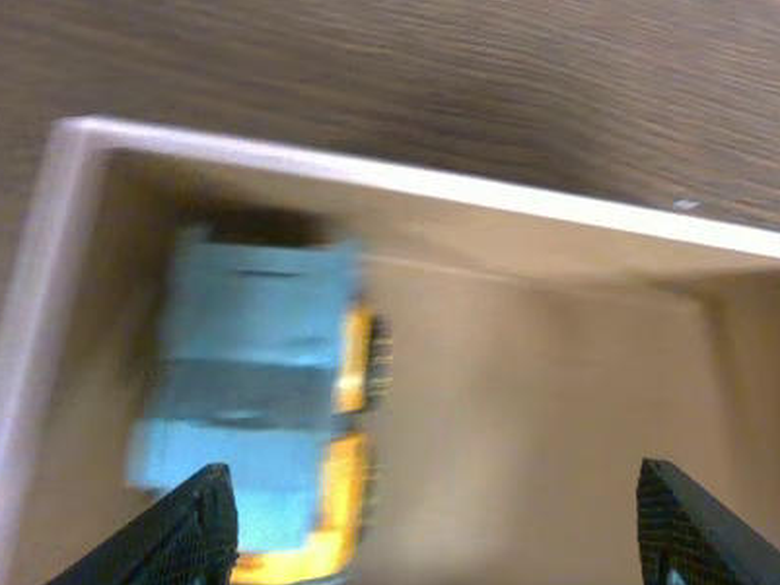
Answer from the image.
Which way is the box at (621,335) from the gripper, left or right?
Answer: Right
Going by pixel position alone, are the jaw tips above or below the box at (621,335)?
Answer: Below
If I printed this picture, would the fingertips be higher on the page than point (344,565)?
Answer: Yes
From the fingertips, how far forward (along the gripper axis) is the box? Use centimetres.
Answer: Roughly 13.5 cm
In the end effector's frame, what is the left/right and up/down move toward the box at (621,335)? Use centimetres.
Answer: 7.6 cm to the right and 5.1 cm down
